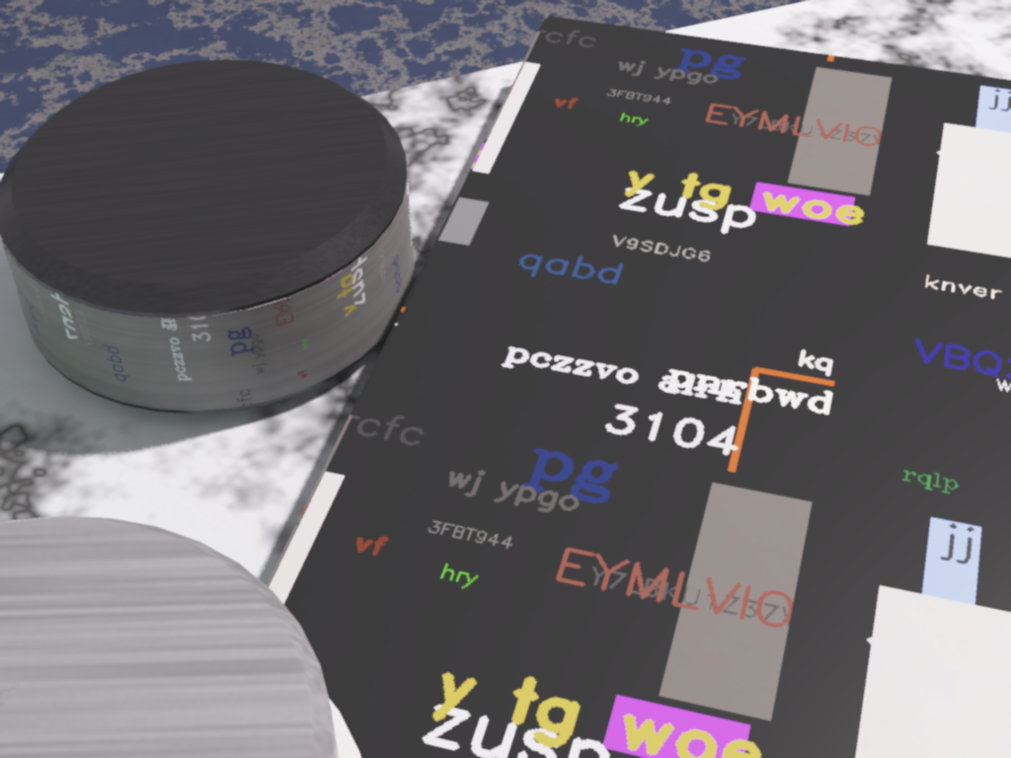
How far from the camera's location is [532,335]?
1.012ft

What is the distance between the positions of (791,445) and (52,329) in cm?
14.7

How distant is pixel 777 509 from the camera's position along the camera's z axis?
0.276m

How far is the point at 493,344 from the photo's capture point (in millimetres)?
307

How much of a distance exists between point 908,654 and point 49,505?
163mm

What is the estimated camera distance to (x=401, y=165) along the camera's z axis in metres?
0.328

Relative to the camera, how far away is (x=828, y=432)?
28.9 centimetres

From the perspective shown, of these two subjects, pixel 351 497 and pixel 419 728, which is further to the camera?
pixel 351 497

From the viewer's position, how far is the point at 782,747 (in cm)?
24.1

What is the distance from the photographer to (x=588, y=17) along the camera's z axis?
7.091 feet

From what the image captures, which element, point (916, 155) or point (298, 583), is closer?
point (298, 583)

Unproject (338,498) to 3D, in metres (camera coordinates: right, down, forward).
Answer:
(-0.030, 0.021, 0.279)

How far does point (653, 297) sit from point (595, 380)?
2.7 centimetres

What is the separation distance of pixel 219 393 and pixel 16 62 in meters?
1.929

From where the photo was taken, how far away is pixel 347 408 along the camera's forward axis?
32.2 centimetres

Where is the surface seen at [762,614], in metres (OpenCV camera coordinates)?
(0.042, 0.039, 0.259)

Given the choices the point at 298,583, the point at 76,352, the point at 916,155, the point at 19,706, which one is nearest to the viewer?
the point at 19,706

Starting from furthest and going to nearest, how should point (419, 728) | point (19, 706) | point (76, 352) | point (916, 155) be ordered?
point (916, 155) > point (76, 352) > point (419, 728) > point (19, 706)

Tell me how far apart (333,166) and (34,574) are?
0.171 meters

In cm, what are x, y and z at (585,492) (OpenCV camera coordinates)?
(1.4, 2.0, 27.9)

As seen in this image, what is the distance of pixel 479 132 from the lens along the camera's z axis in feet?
1.282

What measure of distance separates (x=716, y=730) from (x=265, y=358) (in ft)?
0.390
